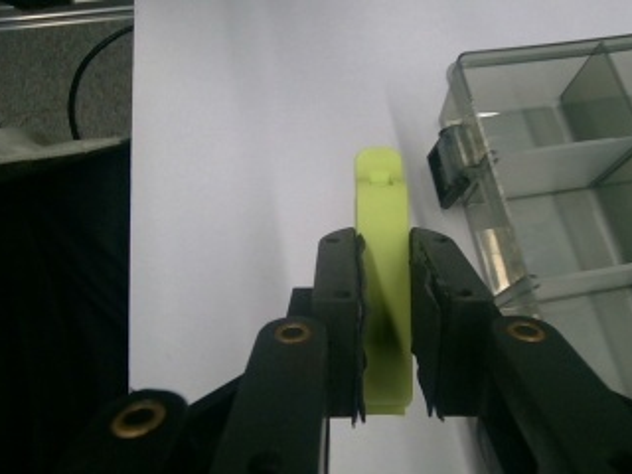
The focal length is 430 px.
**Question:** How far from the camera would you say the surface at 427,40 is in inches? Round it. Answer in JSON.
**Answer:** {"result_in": 9}

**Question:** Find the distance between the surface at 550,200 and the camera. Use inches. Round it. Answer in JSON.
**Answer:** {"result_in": 8}

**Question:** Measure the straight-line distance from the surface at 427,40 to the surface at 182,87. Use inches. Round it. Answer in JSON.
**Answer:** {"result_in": 5}

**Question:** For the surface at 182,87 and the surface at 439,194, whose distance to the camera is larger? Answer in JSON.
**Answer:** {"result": "surface at 182,87"}

